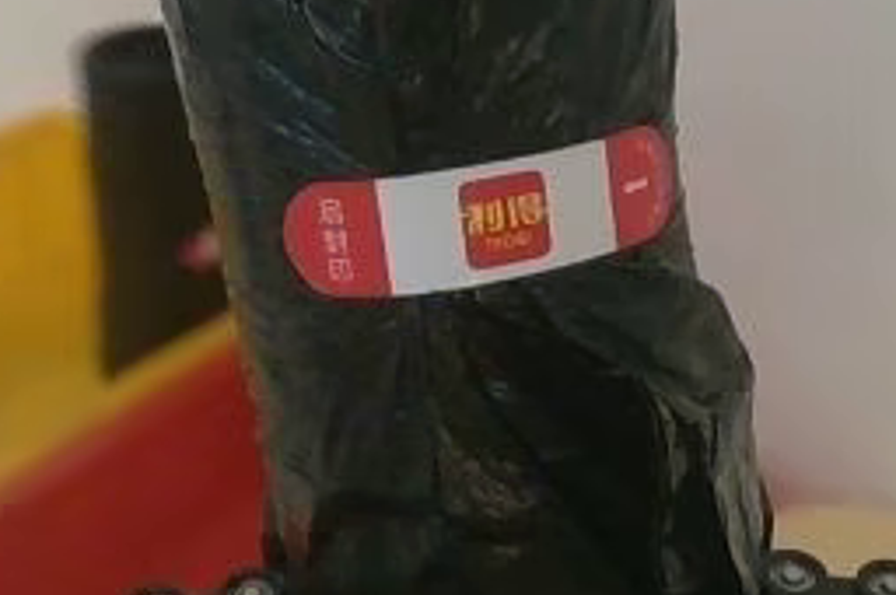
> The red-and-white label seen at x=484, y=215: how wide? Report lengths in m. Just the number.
0.01
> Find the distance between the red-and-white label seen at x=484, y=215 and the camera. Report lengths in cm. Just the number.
11
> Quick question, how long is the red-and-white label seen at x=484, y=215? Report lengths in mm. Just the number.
35
